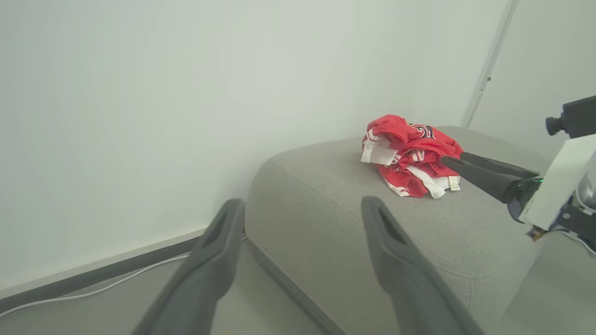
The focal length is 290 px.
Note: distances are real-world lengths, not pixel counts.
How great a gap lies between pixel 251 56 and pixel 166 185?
1.271 ft

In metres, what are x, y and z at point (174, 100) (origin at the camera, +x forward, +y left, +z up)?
(0.674, 0.275, 0.149)

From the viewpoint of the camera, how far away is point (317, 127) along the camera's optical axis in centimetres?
101.2

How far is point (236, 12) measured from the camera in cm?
66.3

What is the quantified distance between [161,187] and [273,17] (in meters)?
0.502

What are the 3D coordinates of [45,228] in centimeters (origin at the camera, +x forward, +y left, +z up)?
(61.8, 53.8, -13.0)

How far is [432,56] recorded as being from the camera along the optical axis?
3.942 ft

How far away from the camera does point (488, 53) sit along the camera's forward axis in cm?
136.3

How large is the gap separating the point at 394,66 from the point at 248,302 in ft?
3.043

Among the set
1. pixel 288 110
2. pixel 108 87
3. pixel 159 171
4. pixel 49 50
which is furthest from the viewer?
pixel 288 110

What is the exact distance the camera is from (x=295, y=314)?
27.69 inches

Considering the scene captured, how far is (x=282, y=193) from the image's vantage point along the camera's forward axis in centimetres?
63.3

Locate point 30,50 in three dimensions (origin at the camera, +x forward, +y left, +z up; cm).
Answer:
(48.4, 43.7, 19.3)

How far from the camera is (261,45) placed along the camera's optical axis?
73.8 centimetres

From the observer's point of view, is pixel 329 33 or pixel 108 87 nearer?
pixel 108 87

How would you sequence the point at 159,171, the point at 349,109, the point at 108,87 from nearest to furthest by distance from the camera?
the point at 108,87 → the point at 159,171 → the point at 349,109

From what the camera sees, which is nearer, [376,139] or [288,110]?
[376,139]

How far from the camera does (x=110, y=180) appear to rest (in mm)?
664

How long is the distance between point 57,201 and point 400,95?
1.163 metres

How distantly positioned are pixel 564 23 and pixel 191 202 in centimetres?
148.1

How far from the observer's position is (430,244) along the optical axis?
447mm

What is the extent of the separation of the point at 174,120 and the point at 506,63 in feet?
4.421
